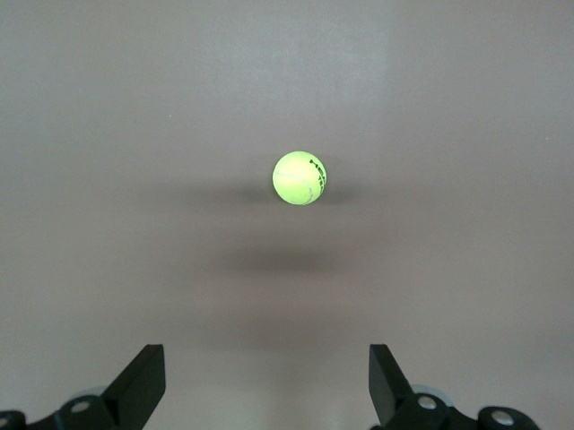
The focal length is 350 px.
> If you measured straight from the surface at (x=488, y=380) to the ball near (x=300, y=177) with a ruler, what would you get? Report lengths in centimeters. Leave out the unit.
45.2
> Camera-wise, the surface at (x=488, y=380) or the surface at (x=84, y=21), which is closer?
surface at (x=84, y=21)
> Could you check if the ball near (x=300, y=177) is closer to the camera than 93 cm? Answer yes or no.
Yes.
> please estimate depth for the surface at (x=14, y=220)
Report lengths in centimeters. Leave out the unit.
47.1
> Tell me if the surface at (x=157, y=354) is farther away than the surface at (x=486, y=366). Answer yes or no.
No.
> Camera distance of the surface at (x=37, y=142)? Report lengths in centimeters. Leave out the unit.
44.4
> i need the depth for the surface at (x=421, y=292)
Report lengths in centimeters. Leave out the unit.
50.4
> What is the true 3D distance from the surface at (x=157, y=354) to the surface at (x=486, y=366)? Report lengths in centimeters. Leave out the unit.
56.5
